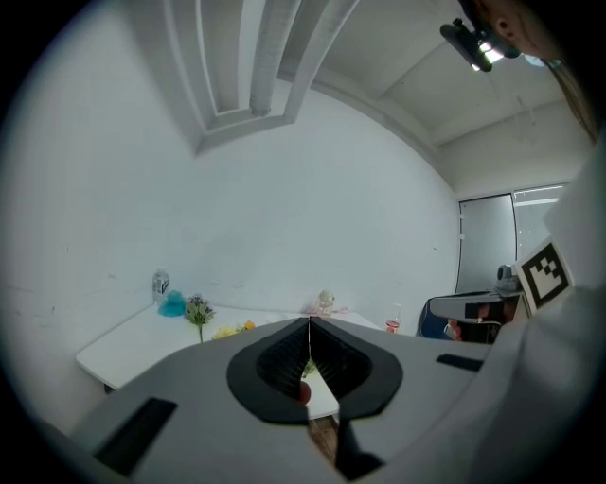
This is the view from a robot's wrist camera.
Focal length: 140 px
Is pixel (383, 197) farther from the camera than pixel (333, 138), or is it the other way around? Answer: Pixel (383, 197)
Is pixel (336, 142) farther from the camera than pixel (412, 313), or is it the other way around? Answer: Pixel (412, 313)
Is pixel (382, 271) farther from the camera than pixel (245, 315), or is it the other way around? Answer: Pixel (382, 271)
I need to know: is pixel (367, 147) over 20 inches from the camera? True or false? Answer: True
